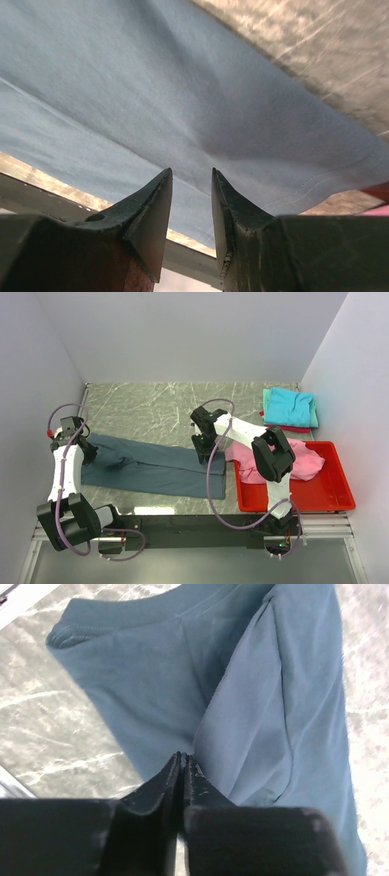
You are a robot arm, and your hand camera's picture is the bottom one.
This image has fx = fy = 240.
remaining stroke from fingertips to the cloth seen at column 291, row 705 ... 7.5 centimeters
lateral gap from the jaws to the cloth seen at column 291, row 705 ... 9.4 centimeters right
